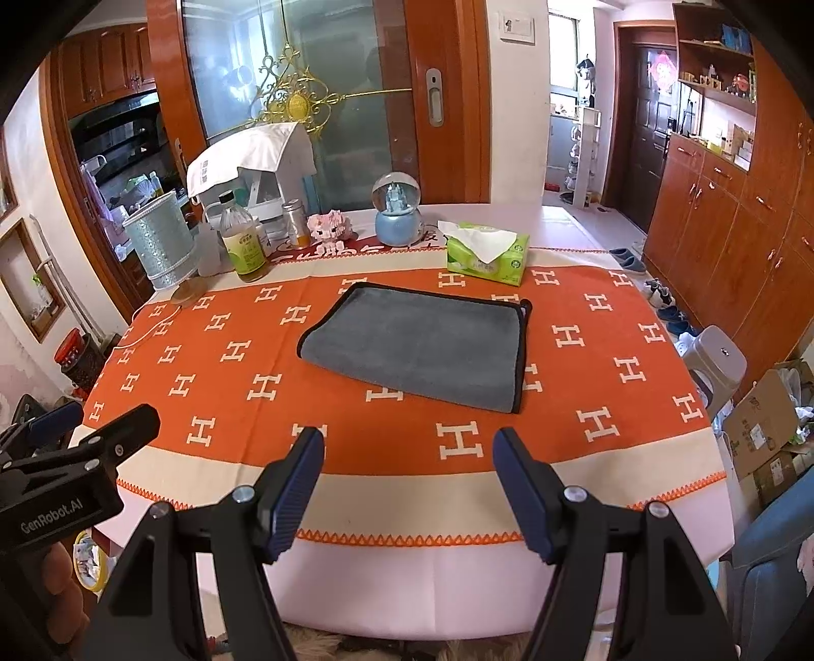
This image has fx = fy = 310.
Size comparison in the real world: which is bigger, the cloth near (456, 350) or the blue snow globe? the cloth
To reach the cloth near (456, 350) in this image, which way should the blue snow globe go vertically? down
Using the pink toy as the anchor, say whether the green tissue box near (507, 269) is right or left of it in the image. right
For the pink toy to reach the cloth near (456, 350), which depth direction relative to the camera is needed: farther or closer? closer
